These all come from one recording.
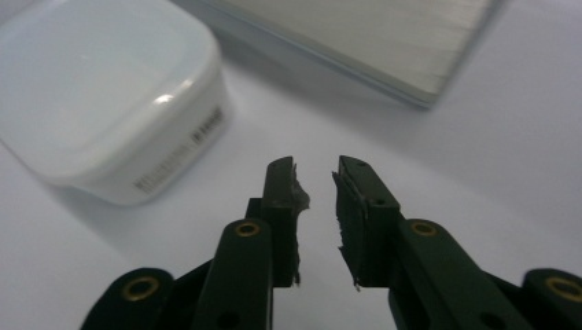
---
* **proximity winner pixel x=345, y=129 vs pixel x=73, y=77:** pixel x=73, y=77
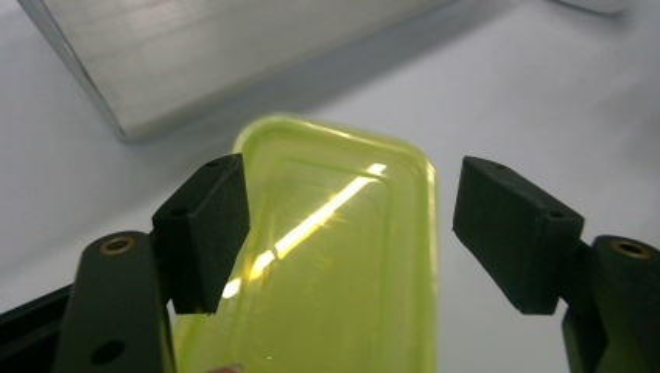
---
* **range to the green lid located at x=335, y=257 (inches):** 8.0
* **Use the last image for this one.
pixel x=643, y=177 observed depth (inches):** 10.9
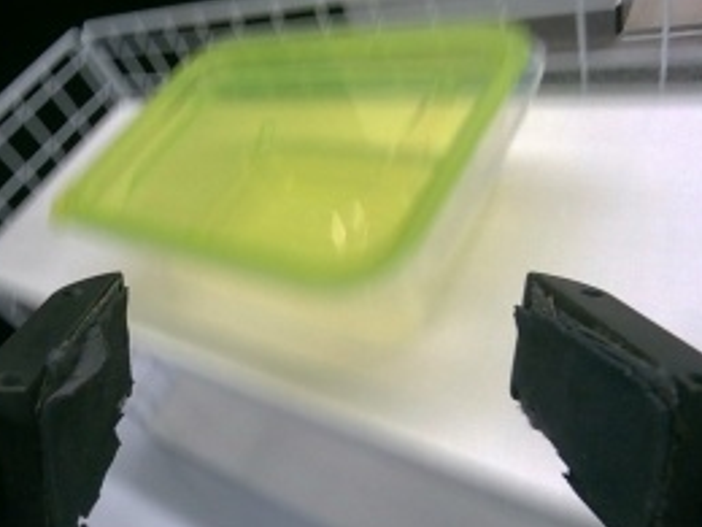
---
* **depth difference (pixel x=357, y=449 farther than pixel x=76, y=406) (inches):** 11.8
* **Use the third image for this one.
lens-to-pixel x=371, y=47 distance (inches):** 8.5
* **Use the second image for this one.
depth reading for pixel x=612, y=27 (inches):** 14.5
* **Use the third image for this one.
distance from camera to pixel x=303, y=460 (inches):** 14.8
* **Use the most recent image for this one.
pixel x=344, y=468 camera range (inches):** 14.4
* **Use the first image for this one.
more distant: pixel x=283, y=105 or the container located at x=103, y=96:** pixel x=283, y=105
